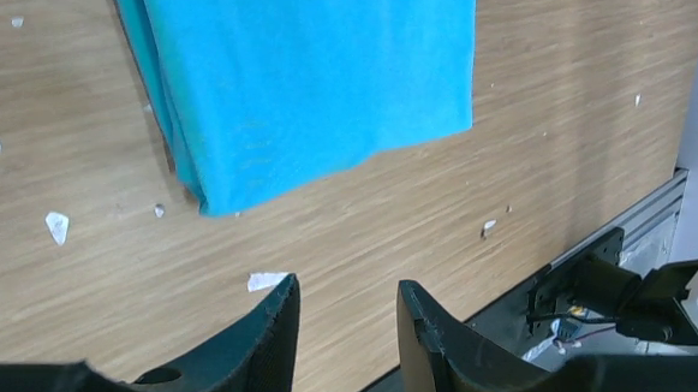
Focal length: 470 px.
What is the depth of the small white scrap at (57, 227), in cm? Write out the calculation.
Real span: about 1.5 cm
Opposite edges: (57, 213), (57, 244)
Span in the image = 244 - 213 = 31 px
Distance from the camera = focal length * real span / span in the image = 470 * 1.5 / 31 = 22.7 cm
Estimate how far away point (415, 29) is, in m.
0.280
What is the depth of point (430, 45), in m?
0.290
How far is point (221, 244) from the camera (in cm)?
28.0
